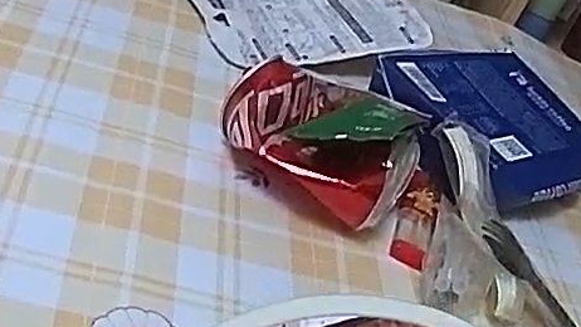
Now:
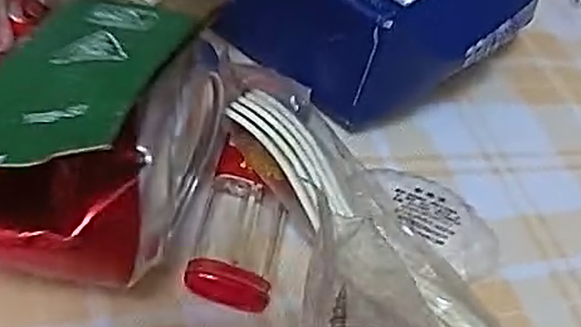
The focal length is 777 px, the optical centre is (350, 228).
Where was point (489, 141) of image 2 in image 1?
[545, 243]
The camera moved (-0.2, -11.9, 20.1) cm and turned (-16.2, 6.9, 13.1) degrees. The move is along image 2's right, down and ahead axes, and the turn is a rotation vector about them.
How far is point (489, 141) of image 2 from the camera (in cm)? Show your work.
Same point in image 1: (545, 243)
Lens distortion: small
Without the rotation = (545, 243) rotated by (16.2, -6.9, -13.1) degrees = (427, -13)
Shift in y = -13 - 141 = -154 px
Pixels from centre = -13 - 228 = -241 px
Depth = (focal length * move down - pixels from centre * move ahead) / shift = (777 * (-11.9) - (-241) * 20.1) / (-154) = (-9246.3 - (-4844.1)) / (-154) = -4402.2 / (-154) = 28.6 cm
